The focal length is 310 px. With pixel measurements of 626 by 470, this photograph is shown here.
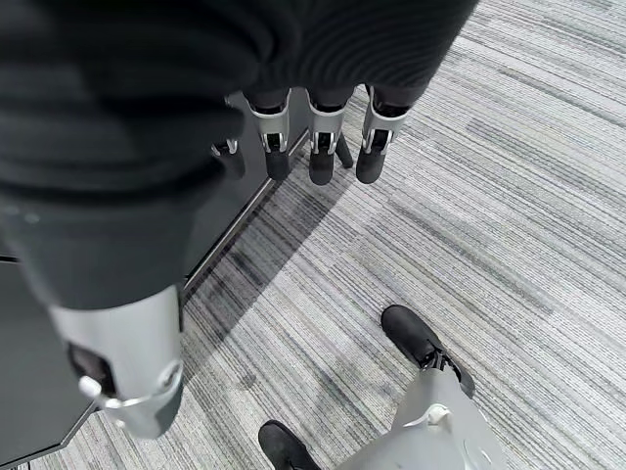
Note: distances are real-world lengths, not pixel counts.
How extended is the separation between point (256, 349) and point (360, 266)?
29.0 centimetres

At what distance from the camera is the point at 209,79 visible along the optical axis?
0.229 feet

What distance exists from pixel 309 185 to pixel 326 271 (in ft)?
0.68

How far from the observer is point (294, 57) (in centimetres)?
7.7

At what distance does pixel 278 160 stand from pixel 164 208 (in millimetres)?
115

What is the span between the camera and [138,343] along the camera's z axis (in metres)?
0.08

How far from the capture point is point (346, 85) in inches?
3.54

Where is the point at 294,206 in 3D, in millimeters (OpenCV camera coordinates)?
(-2, -101, 722)

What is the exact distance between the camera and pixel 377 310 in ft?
1.99

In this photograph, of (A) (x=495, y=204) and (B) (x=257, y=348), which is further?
(B) (x=257, y=348)

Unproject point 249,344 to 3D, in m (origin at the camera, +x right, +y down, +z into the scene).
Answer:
(-0.102, 0.212, 0.689)

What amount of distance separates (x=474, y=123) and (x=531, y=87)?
0.12 metres

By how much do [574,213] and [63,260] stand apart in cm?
70.1

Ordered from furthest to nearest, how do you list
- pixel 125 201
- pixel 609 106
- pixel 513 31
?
pixel 513 31
pixel 609 106
pixel 125 201

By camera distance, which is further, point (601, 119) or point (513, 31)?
point (513, 31)

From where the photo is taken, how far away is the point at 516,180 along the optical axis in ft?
1.86

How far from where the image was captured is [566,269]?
0.51m

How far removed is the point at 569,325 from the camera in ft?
1.63

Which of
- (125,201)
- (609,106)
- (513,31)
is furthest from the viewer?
(513,31)

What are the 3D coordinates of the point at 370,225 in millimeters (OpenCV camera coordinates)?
(157, -49, 646)

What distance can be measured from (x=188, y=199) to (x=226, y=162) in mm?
91

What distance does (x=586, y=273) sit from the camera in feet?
1.65

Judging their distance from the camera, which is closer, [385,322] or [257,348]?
[385,322]
